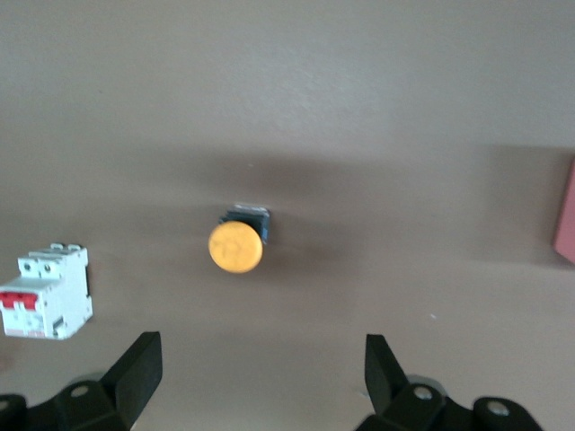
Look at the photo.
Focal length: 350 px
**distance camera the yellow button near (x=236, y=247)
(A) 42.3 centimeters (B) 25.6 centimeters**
B

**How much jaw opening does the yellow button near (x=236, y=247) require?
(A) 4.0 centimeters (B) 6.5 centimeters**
A

